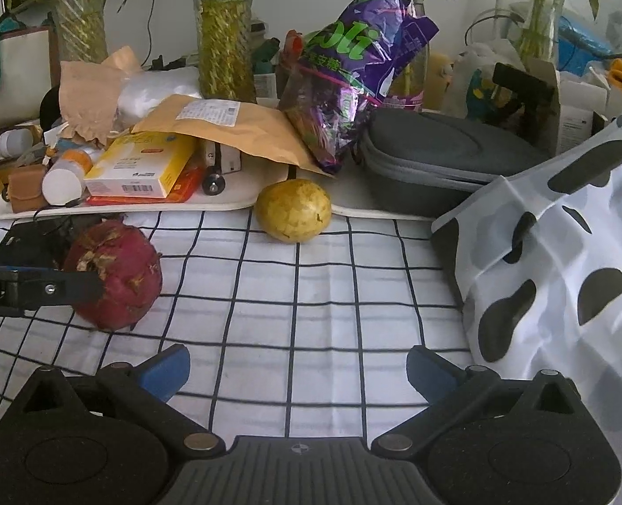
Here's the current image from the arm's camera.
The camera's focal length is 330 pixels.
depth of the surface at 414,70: 0.364 metres
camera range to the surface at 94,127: 0.315 metres
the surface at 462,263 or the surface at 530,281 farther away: the surface at 462,263
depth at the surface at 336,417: 0.184 metres
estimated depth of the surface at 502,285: 0.208 metres
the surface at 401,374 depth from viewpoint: 0.205 metres
